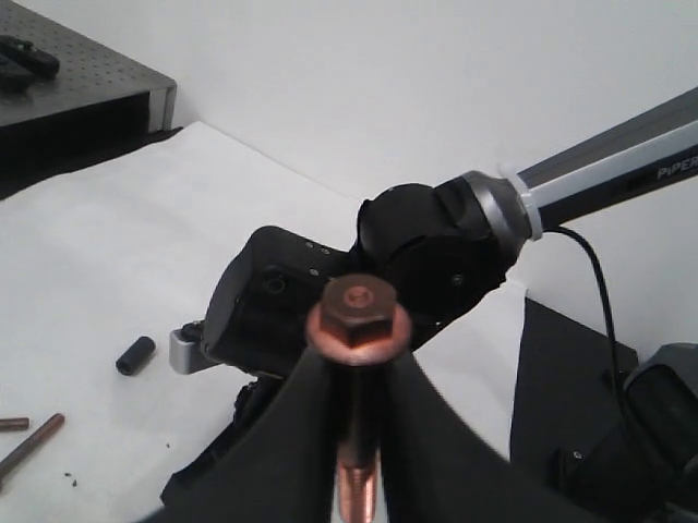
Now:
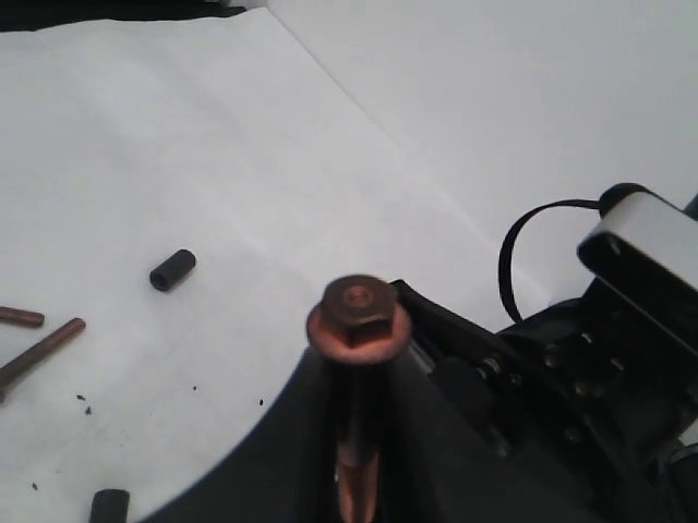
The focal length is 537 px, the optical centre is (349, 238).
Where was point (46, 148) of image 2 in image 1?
[16, 290]
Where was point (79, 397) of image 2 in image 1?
[66, 474]
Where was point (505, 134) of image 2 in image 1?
[426, 157]
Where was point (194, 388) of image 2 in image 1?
[168, 446]
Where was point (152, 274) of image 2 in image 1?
[117, 362]
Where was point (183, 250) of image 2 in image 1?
[143, 336]
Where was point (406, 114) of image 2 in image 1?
[341, 169]
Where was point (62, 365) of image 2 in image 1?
[49, 453]
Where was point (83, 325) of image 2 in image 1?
[63, 418]
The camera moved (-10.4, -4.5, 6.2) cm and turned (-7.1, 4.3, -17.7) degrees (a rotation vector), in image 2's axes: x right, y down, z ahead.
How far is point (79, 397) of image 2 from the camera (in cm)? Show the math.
Same point in image 1: (66, 474)
Lens distortion: small
Without the rotation = (66, 474) rotated by (7.1, -4.3, 17.7) degrees = (-26, 306)
Shift in x = -26 - 79 = -105 px
Pixels from centre = -26 - 349 = -375 px
Depth = (focal length × move right - pixels from centre × move ahead) / shift = (537 × (-10.4) - (-375) × 6.2) / (-105) = (-5584.8 - (-2325)) / (-105) = -3259.8 / (-105) = 31.0 cm
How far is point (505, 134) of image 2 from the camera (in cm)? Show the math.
Same point in image 1: (426, 157)
Lens distortion: small
Without the rotation = (426, 157) rotated by (7.1, -4.3, 17.7) degrees = (419, 111)
Shift in x = 419 - 505 = -86 px
Pixels from centre = 419 - 349 = 70 px
Depth = (focal length × move right - pixels from centre × move ahead) / shift = (537 × (-10.4) - 70 × 6.2) / (-86) = (-5584.8 - 434) / (-86) = -6018.8 / (-86) = 70.0 cm
